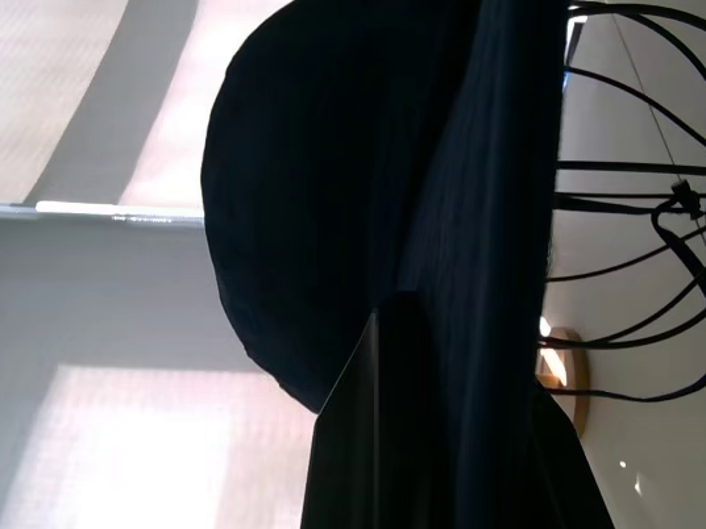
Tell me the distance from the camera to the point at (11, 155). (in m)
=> 1.061
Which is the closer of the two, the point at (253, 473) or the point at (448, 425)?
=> point at (448, 425)
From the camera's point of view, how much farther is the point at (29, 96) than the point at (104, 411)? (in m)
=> 0.161
